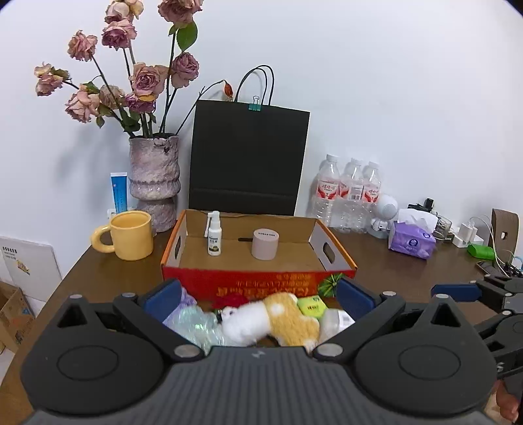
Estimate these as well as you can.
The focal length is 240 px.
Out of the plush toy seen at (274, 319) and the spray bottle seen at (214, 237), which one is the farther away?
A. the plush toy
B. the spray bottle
B
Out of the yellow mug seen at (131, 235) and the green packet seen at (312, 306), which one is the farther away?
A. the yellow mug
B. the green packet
A
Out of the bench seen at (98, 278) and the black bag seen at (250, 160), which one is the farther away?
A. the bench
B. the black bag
B
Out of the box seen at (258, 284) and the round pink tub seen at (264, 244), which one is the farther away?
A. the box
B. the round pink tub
B
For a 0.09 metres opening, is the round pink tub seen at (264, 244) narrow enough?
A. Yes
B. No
A
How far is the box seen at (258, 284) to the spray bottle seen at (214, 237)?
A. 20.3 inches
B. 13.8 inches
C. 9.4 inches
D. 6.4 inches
D
